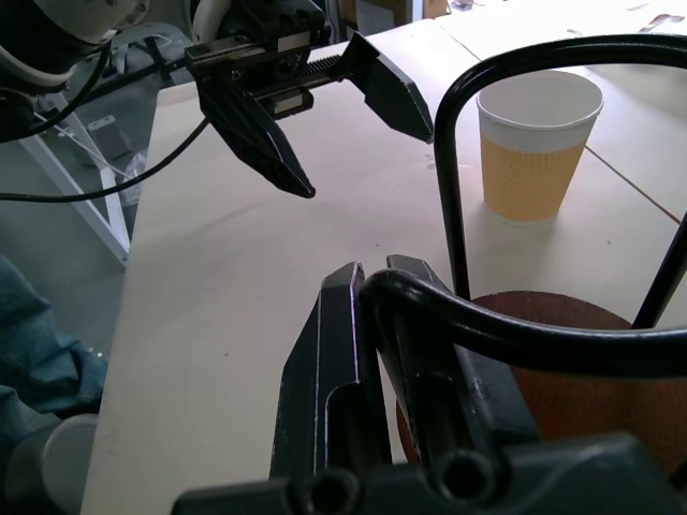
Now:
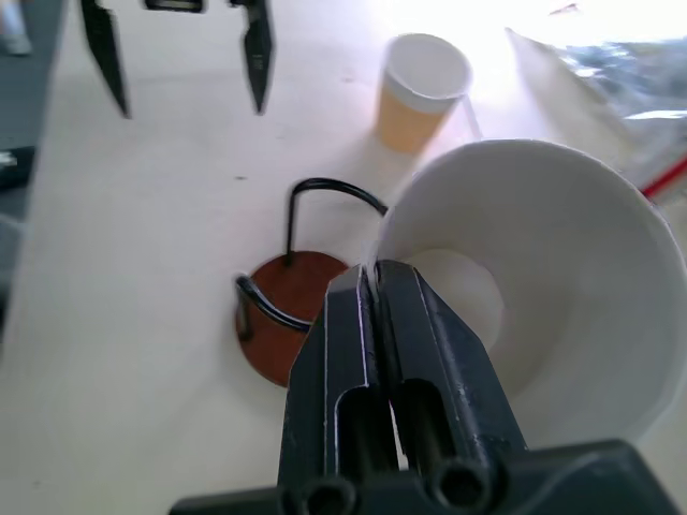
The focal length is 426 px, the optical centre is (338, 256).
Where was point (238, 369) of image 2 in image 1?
out of view
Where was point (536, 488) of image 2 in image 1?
on the gripper
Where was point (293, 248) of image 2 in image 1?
hidden
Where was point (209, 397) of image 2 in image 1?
out of view
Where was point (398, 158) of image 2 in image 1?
[531, 226]
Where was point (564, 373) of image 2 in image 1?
out of view
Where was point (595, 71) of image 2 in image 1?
out of view
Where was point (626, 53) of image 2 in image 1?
out of view
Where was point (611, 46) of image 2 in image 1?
out of view
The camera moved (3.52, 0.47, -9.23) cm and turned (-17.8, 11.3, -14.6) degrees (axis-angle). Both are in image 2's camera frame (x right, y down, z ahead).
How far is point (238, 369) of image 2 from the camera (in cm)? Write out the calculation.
In image 1: out of view, so can't triangulate
Depth by eye ≈ 28.4 cm
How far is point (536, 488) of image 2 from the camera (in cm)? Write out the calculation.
In image 1: it moves with the camera, so can't triangulate
Depth by eye ≈ 4.6 cm
